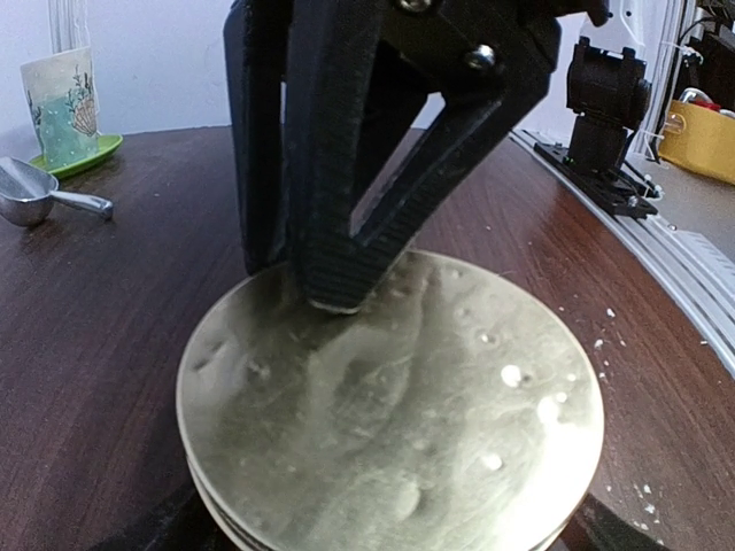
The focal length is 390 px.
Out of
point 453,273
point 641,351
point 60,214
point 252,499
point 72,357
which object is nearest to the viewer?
point 252,499

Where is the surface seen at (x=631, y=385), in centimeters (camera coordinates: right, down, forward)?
(11.9, 4.6, 15.1)

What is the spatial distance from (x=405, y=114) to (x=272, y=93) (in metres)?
0.047

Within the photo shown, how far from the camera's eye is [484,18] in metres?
0.066

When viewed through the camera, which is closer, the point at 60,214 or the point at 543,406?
the point at 543,406

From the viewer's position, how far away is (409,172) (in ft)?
0.272

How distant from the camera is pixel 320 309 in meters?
0.080

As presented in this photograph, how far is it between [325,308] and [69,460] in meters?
0.122

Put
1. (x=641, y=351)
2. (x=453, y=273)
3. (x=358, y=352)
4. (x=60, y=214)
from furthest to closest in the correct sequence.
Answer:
(x=60, y=214) > (x=641, y=351) > (x=453, y=273) > (x=358, y=352)

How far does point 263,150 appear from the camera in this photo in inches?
3.44

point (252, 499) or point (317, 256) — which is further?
point (317, 256)

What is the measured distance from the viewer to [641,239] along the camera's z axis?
27.7 cm

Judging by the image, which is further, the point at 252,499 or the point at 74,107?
the point at 74,107

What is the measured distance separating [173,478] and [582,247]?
28.1cm

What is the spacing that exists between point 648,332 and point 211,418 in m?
0.220

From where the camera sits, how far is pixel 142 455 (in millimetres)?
111

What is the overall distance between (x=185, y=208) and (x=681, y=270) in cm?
39.1

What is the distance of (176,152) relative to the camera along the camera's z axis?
1.277 feet

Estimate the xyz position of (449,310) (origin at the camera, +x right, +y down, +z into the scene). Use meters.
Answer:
(0.016, 0.005, 0.082)

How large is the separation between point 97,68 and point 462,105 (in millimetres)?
694

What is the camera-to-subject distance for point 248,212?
0.088 meters

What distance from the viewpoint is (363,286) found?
0.263 feet

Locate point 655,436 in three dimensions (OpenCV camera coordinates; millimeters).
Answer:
(118, 64, 127)
